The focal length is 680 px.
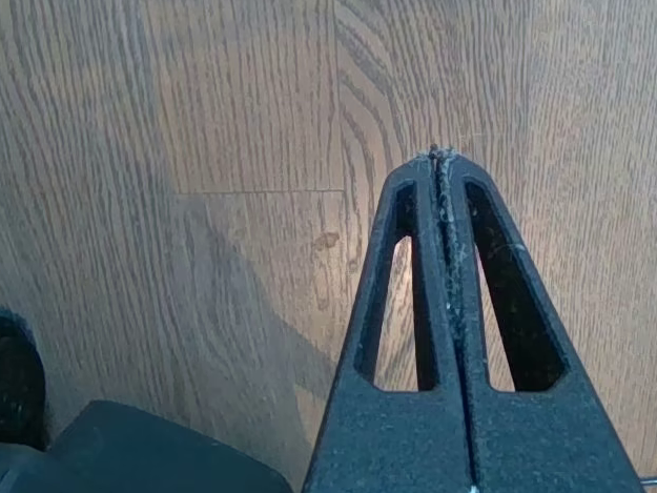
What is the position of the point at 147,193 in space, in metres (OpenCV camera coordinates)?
(-0.129, -0.038, 0.494)

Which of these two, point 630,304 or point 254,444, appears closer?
point 630,304

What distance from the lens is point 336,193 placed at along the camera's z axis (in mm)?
476

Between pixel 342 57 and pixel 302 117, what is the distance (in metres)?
0.049

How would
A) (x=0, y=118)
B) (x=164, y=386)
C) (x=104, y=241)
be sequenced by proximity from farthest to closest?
(x=164, y=386) > (x=104, y=241) > (x=0, y=118)

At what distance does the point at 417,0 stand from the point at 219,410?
0.364m

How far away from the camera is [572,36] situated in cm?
40.6

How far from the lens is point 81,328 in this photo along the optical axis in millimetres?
554

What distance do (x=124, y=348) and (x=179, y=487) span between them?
4.64 inches

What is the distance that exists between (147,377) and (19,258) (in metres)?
0.137

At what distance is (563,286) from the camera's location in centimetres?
48.5

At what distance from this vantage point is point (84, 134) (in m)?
0.478

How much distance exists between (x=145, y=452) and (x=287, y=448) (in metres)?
0.119

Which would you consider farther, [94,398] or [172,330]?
[94,398]

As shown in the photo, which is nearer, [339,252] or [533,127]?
[533,127]

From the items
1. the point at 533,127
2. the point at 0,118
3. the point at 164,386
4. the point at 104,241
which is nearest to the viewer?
the point at 533,127

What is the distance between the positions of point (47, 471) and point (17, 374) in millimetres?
163

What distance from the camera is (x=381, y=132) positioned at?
1.481 ft

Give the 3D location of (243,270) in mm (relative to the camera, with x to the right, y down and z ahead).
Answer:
(-63, 18, 513)

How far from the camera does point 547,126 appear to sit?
43.4cm

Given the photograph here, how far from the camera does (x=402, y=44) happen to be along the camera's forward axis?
0.423 m

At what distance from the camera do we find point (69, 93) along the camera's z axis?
46.5 cm

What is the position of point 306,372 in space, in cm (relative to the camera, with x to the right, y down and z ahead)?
(-1.7, 10.1, 54.9)
